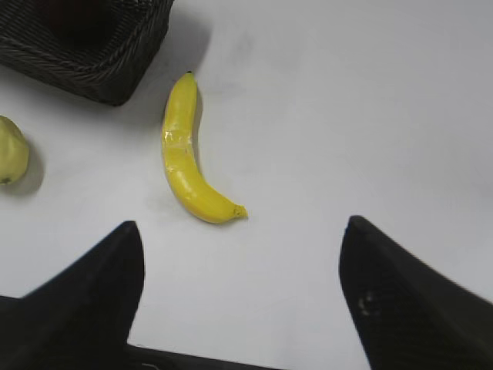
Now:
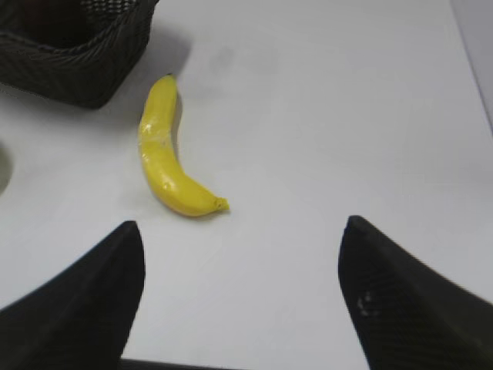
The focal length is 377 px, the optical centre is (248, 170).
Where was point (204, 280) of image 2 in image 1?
[223, 284]
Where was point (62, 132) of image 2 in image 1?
[87, 131]
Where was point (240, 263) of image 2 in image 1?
[256, 269]
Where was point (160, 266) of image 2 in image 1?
[183, 269]
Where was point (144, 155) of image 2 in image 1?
[167, 164]
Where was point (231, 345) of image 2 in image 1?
[246, 345]
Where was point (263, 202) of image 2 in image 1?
[279, 208]
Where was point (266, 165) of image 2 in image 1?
[283, 169]
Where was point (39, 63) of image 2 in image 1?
[65, 78]
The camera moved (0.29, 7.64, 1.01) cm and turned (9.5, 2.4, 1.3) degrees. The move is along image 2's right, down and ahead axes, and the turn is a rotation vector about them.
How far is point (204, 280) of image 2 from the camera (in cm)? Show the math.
Match in image 1: (223, 284)
Lens distortion: small
With the camera's turn undone = (223, 284) rotated by (-9.5, -2.4, -1.3) degrees = (208, 358)
Shift in y = 358 - 280 = 78 px
Pixels from centre = 358 - 170 = 188 px
Depth = (focal length * move down - pixels from centre * move ahead) / shift = (377 * 7.64 - 188 * 1.01) / 78 = (2880.28 - 189.88) / 78 = 2690.4 / 78 = 34.5 cm
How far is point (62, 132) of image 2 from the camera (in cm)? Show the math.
Match in image 1: (87, 131)
Lens distortion: small
With the camera's turn undone = (87, 131) rotated by (-9.5, -2.4, -1.3) degrees = (68, 197)
Shift in y = 197 - 132 = 65 px
Pixels from centre = 197 - 170 = 27 px
Depth = (focal length * move down - pixels from centre * move ahead) / shift = (377 * 7.64 - 27 * 1.01) / 65 = (2880.28 - 27.27) / 65 = 2853.01 / 65 = 43.9 cm
